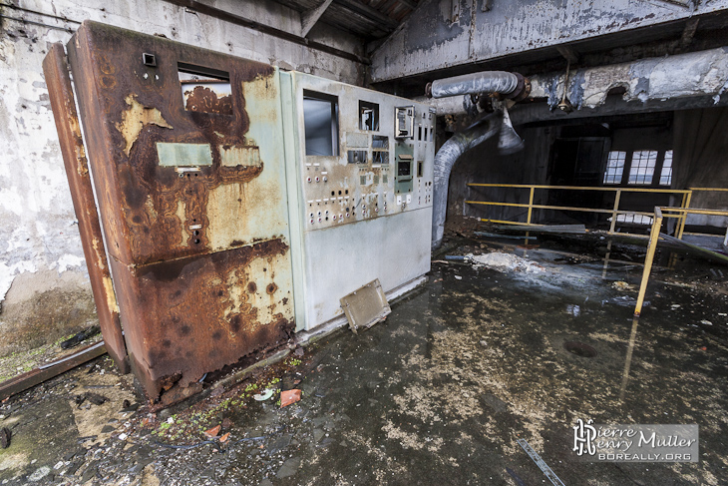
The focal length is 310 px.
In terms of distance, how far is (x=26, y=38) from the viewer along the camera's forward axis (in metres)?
2.41

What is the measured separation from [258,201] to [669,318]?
406 centimetres

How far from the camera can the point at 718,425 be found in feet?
6.07

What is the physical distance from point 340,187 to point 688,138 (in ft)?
28.8

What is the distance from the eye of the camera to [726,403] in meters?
2.02

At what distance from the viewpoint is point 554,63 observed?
14.5 feet

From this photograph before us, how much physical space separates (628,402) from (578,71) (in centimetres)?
400

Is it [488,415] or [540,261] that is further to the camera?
[540,261]

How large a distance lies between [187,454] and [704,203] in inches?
390

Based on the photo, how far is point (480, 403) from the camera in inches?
81.1

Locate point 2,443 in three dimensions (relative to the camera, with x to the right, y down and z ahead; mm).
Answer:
(-2121, 1176, 1809)

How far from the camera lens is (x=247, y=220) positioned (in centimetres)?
226

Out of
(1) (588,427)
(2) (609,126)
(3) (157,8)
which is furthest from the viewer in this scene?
(2) (609,126)

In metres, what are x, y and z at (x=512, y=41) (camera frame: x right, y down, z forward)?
(1.89, -2.56, 3.92)

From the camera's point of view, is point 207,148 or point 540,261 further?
point 540,261

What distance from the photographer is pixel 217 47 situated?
3.44 m

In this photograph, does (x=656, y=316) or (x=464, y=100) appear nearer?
(x=656, y=316)

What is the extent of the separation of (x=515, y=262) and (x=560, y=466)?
3.53 m

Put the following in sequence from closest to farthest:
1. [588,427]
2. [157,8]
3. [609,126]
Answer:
[588,427] < [157,8] < [609,126]

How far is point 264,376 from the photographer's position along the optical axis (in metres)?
2.33

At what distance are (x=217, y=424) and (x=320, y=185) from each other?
1820mm

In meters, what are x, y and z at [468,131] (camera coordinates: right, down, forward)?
(1.74, -1.86, 5.14)

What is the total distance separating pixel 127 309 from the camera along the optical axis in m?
2.03
